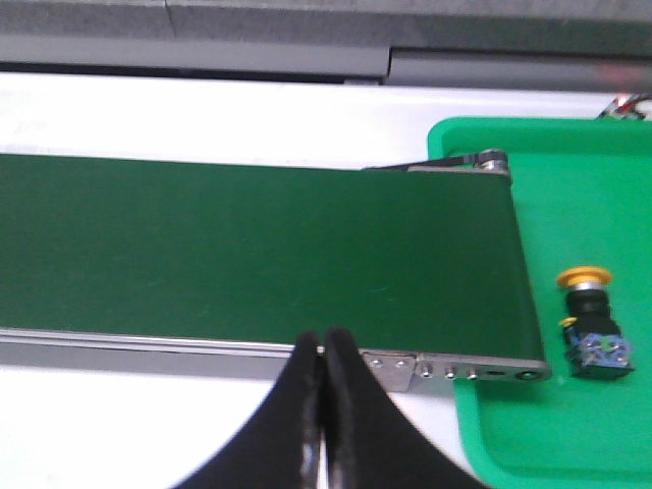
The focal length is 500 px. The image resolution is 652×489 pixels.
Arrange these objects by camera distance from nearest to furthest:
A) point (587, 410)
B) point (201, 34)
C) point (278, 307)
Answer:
point (278, 307), point (587, 410), point (201, 34)

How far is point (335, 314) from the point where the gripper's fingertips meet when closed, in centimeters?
20.7

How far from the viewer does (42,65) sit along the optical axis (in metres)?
0.561

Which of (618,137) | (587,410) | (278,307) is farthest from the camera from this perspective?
(618,137)

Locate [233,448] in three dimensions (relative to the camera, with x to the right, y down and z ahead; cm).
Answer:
(-1.2, 3.0, 7.0)

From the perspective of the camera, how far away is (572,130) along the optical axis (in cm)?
47.2

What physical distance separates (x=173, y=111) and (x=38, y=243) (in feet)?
0.737

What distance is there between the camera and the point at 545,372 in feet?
0.992

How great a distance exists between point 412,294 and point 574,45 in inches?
13.07

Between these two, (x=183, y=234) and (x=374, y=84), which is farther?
(x=374, y=84)

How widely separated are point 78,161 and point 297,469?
0.391 metres

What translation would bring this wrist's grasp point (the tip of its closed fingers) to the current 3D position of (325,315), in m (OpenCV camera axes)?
(-0.001, 0.021, 0.205)

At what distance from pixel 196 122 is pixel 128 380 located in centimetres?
26.8

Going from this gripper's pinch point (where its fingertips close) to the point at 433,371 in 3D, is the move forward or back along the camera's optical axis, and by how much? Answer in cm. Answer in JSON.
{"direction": "forward", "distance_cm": 19.5}

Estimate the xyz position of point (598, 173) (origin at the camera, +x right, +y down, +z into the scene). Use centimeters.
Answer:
(25.9, -5.5, 47.5)

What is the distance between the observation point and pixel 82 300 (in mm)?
328

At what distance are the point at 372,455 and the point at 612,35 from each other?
53.9cm

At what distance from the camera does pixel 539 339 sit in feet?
1.026

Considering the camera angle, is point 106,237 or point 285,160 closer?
point 106,237

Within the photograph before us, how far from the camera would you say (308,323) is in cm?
31.9

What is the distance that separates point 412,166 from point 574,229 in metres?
0.163

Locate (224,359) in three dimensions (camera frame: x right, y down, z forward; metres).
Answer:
(-0.068, 0.088, 0.349)

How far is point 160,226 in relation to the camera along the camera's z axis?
36.1 centimetres

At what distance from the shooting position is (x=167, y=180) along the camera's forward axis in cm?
38.5

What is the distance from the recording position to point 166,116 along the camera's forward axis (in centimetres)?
52.3

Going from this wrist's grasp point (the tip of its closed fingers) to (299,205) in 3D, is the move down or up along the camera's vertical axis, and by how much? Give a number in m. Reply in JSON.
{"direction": "up", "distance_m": 0.052}
